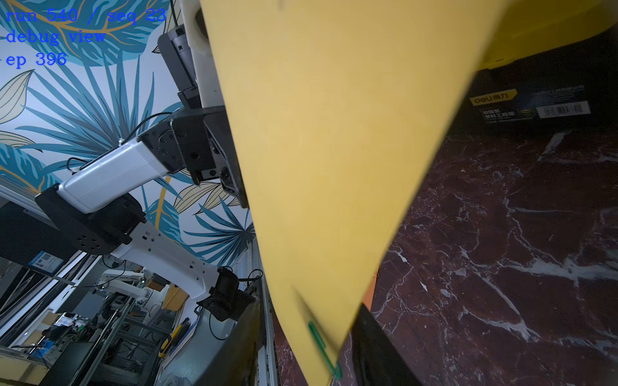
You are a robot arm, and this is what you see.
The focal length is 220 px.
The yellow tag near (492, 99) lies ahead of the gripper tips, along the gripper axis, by 25.9 centimetres.
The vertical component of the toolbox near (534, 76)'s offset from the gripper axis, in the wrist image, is 8.5 centimetres up.
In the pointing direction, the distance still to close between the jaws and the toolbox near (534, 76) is 21.1 centimetres.
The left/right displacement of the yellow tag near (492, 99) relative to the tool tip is 25.8 centimetres right.
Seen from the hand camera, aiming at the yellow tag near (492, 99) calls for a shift up.
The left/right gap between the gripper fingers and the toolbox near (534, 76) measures 25.9 centimetres right.
